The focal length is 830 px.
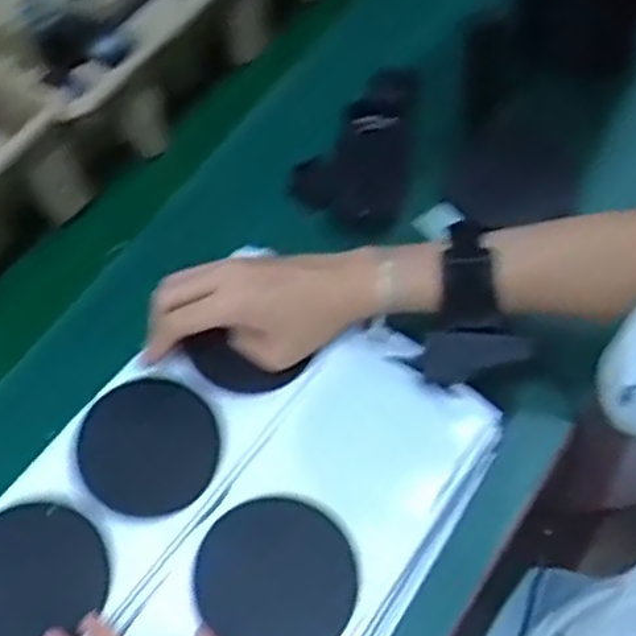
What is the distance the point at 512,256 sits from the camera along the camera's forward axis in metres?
0.519

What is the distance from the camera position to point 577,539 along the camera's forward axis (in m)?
1.163

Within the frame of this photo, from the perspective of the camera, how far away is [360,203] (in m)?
0.615

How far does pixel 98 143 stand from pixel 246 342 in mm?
224

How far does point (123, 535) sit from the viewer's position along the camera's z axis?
1.647ft

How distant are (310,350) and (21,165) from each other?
251mm

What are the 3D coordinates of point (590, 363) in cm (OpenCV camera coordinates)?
(16.9, 2.8, 51.2)

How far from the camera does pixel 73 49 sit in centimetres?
62.9

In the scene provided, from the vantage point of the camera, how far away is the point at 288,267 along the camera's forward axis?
507 millimetres

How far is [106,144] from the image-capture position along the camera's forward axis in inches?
25.37

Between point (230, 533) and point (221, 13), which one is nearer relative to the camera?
point (230, 533)

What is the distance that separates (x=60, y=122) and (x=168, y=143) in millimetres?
129

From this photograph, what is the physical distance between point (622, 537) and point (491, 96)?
26.10 inches

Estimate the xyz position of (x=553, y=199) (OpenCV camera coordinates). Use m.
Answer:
(0.239, -0.120, 0.834)

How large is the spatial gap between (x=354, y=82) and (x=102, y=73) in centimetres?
20.7

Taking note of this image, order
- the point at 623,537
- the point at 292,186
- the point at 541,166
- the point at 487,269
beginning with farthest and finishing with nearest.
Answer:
the point at 623,537, the point at 541,166, the point at 292,186, the point at 487,269

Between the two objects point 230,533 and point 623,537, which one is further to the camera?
point 623,537

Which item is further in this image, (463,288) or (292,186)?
(292,186)

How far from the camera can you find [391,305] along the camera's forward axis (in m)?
0.529

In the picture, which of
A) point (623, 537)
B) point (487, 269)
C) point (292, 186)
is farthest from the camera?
point (623, 537)

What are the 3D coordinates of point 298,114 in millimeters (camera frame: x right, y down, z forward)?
(-15, -164, 664)

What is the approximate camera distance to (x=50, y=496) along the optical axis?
1.689 feet

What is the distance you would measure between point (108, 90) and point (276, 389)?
9.58 inches
